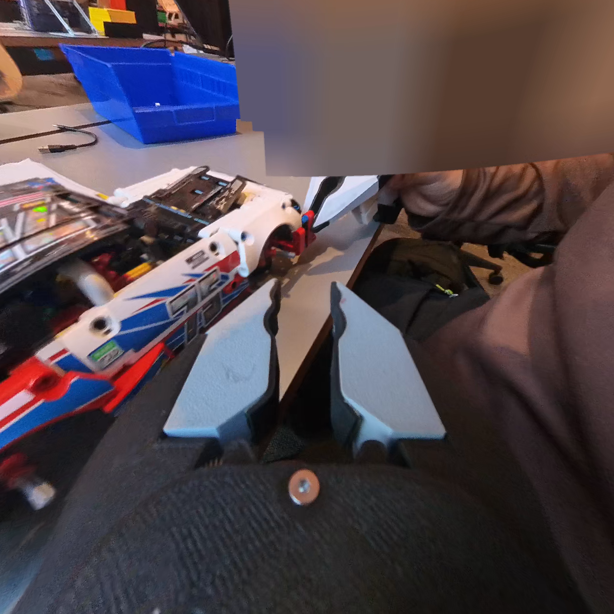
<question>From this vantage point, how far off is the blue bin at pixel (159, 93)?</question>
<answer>24.4 inches</answer>
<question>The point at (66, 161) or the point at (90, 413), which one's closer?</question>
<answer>the point at (90, 413)</answer>
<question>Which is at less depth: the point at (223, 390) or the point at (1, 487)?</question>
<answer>the point at (223, 390)</answer>
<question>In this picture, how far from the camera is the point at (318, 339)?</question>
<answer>7.8 inches</answer>
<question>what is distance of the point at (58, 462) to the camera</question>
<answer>4.0 inches</answer>
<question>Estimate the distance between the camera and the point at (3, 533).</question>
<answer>4.3 inches</answer>
